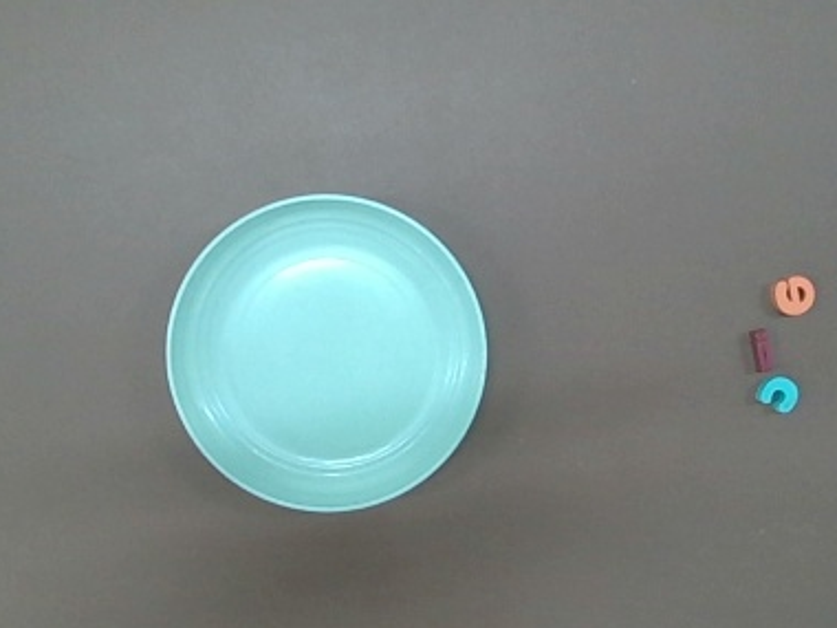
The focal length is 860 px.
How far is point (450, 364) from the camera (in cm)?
54.4
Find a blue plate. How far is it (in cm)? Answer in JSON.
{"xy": [327, 333], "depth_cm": 54.7}
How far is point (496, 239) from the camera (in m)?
0.55
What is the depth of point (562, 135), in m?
0.54
